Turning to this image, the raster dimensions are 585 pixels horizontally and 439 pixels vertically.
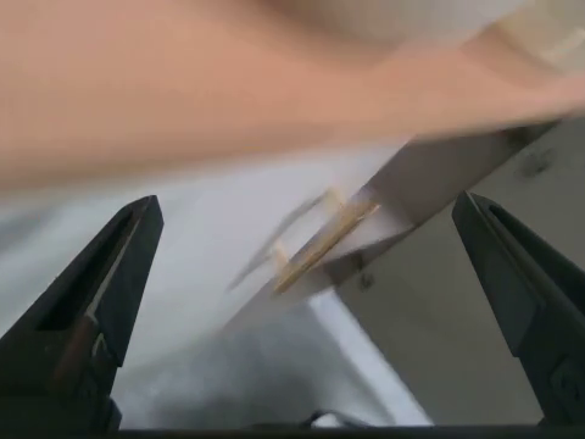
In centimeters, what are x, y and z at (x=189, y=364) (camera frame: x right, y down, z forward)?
(-20.2, 28.3, 77.0)

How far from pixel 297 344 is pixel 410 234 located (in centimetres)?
35.0

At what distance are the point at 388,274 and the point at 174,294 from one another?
502 mm

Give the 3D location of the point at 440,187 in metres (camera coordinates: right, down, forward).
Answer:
(0.264, -0.057, 0.719)

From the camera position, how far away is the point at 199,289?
1.682 ft

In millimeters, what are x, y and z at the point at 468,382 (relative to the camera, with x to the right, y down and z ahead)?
(352, 326, 798)

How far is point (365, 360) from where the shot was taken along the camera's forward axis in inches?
37.04

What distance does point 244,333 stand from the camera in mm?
859

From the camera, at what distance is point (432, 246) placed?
2.434 ft

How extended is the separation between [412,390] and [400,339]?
0.148 m

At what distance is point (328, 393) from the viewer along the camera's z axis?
0.857m

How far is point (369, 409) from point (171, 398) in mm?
433

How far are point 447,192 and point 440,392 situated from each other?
0.458 metres

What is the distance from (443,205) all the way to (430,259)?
109 mm

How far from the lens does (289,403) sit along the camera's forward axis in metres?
0.810

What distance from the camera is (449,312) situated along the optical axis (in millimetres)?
768

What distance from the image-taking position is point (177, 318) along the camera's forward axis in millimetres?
581

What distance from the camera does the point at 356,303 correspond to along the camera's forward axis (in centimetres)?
95.0
